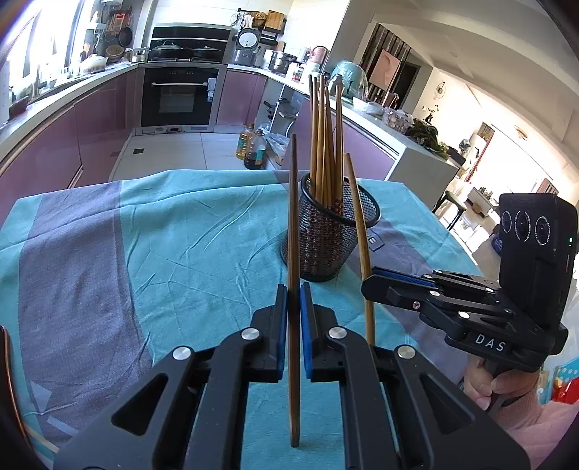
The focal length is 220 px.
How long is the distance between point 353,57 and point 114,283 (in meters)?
2.061

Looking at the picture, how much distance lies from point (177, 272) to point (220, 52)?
2.418 m

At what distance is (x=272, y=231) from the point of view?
11.08 inches

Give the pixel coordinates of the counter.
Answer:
[416,162]

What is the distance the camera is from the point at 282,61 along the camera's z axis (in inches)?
61.15

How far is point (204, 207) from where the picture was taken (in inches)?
10.52

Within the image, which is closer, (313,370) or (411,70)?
(313,370)

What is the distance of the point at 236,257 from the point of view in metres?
0.236

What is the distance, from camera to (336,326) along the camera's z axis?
8.6 cm

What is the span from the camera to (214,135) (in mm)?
2062

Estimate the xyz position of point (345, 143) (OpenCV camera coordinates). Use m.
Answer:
(0.248, -0.412, 0.941)

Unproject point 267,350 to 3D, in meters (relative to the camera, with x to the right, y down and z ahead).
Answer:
(-0.009, 0.042, 0.071)

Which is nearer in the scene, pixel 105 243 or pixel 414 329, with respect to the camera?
pixel 105 243

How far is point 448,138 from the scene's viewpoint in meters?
3.853

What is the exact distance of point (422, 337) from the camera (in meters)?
0.224

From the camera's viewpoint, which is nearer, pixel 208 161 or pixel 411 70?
pixel 208 161

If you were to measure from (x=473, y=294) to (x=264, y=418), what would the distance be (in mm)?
190

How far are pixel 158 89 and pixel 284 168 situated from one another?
1480 mm

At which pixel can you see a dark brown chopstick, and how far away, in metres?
(293, 253), 0.121 metres
